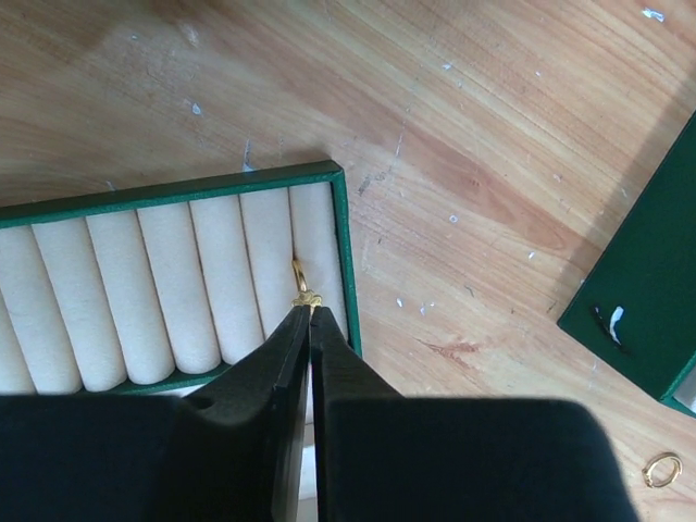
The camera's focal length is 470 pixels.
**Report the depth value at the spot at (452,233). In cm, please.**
Around 19.0 cm.

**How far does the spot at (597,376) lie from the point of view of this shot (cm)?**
Around 22.9 cm.

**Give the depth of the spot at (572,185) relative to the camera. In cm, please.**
Around 19.3 cm.

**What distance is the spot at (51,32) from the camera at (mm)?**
Around 141 mm.

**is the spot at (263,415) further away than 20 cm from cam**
No.

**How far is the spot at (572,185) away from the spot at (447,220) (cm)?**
Around 5.4 cm.

